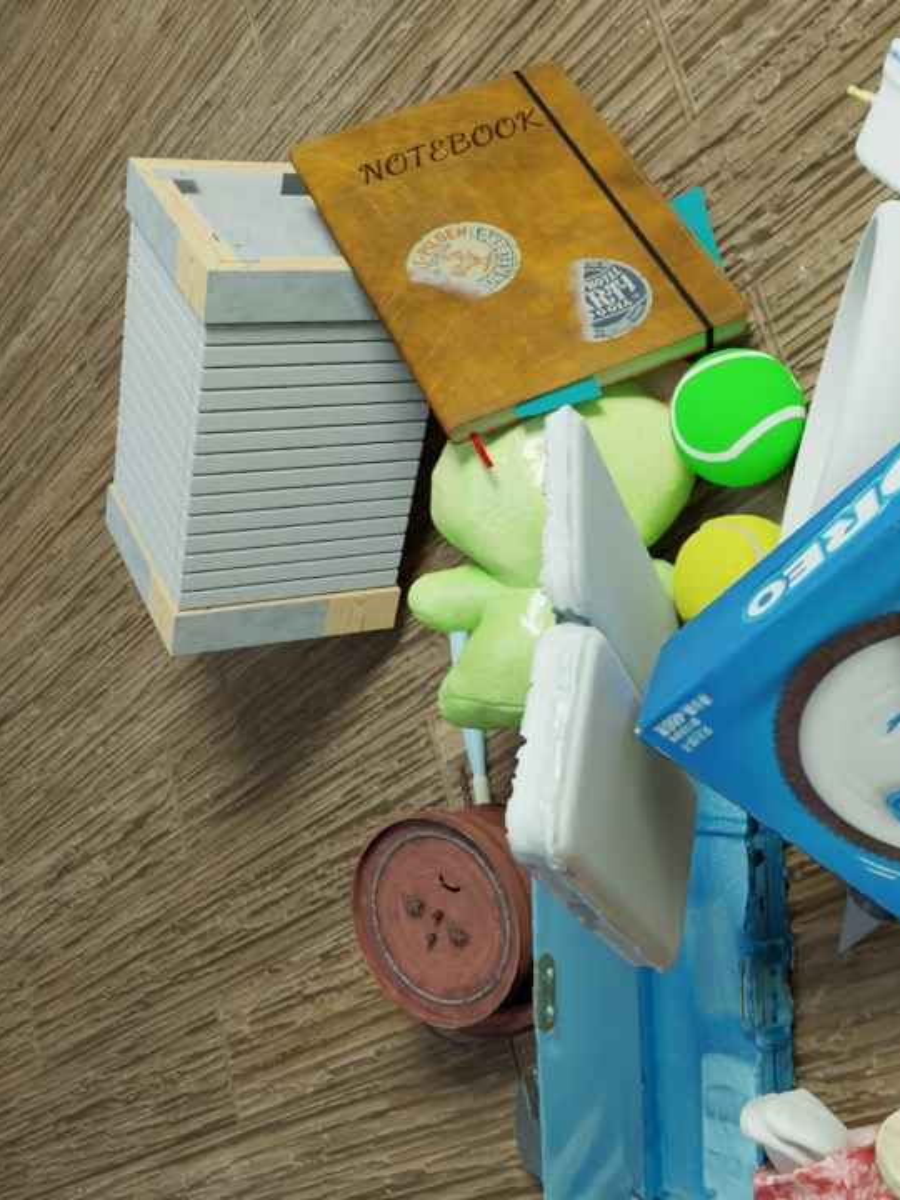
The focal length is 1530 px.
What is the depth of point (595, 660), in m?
0.613
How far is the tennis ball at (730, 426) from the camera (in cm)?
73.1
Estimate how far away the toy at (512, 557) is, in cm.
77.0
